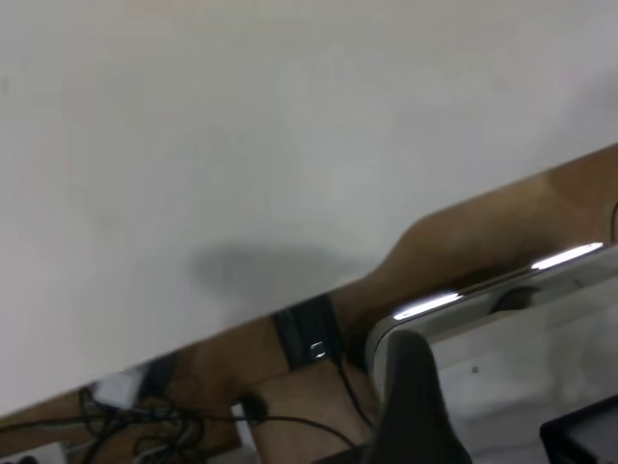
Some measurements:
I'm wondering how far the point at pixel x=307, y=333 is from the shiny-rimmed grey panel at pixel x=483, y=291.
about 497 mm

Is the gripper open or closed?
Can't tell from this view.

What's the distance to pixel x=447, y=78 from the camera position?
about 414 mm

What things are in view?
A large pale surface, a brown floor or surface below it, tangled dark cables, a grey panel with a shiny rim, and some blurry black parts.

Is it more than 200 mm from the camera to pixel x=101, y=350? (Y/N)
Y

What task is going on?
No clear task is visible.

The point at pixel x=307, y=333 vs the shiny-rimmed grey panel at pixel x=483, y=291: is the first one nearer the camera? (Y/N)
N

